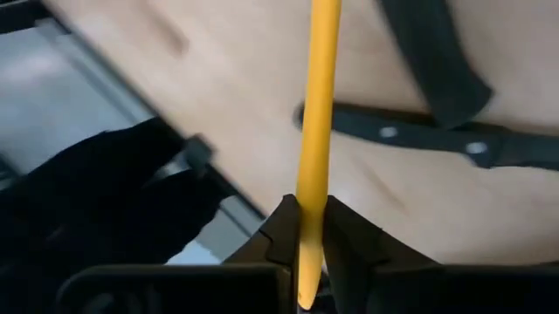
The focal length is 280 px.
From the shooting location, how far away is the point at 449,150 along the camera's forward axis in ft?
0.449

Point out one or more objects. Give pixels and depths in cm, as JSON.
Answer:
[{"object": "yellow spatula", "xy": [314, 113], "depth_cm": 8.1}, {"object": "black-handled knife", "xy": [437, 139], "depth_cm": 13.6}]

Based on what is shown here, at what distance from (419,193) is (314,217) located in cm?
10.9

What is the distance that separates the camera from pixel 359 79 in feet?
0.488

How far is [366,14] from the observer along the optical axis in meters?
0.129

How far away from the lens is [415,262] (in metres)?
0.057

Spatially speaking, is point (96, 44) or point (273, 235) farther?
point (96, 44)

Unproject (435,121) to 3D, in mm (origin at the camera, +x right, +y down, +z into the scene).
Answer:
(75, -18, 136)

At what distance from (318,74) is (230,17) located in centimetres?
11.7

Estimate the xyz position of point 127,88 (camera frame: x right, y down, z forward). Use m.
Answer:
(-0.147, -0.068, 0.269)

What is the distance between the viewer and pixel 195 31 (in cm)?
18.7

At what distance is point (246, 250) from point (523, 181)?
0.145 metres

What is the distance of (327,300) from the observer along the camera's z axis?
27.3 cm

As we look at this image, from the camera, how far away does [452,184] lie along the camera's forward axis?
0.156m

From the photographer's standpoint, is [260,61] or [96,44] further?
[96,44]

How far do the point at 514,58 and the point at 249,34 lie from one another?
130 mm

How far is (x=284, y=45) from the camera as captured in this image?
6.30 inches

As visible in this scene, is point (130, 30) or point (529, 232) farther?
point (130, 30)
